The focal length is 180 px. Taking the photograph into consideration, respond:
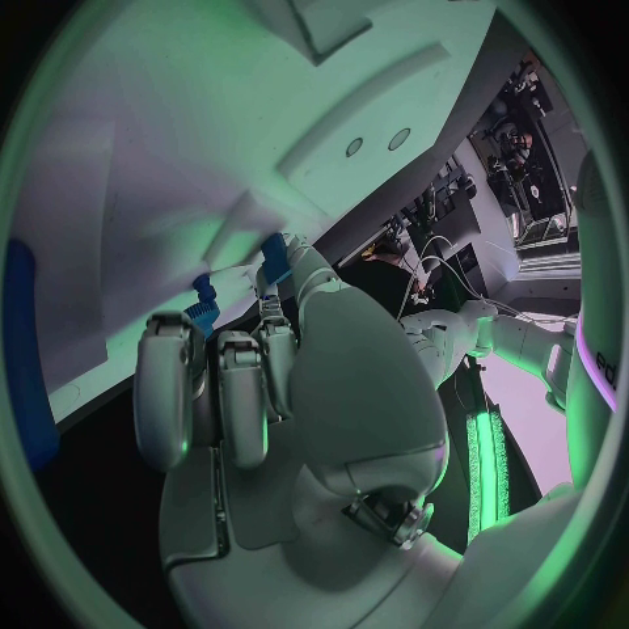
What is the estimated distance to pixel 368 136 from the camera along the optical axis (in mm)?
81

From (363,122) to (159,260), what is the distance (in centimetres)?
11.9

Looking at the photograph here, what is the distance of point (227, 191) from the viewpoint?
6.9 cm

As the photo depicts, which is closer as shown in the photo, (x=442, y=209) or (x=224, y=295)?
(x=224, y=295)

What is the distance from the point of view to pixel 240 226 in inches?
3.67

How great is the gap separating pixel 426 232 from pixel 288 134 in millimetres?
787

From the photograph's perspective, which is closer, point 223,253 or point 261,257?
point 223,253

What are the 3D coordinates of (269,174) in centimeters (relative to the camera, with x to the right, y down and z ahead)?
(-2.0, -5.7, 7.8)

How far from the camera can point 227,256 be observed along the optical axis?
0.348 feet

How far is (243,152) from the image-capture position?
0.06 m

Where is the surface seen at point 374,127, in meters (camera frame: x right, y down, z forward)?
(0.037, -0.085, 0.075)

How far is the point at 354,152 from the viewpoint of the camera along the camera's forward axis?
0.298ft

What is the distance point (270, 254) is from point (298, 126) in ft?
0.24

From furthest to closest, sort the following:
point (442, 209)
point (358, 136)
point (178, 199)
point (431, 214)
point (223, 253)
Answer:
point (442, 209), point (431, 214), point (223, 253), point (358, 136), point (178, 199)

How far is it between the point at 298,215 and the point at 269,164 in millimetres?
59

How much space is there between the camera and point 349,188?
0.14m

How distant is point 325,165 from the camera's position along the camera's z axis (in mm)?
88
